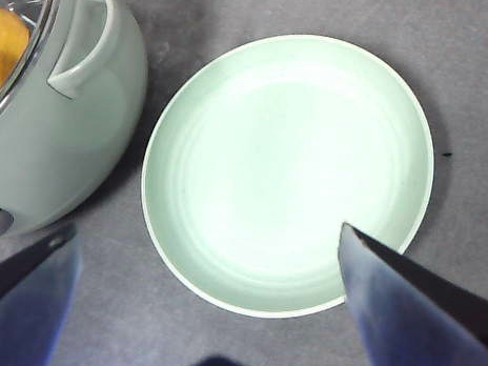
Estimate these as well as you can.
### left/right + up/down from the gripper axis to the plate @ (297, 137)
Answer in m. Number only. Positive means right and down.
[0.064, 0.048]

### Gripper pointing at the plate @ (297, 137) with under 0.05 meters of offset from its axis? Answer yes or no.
no

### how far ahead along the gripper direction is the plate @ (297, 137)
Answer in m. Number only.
0.207

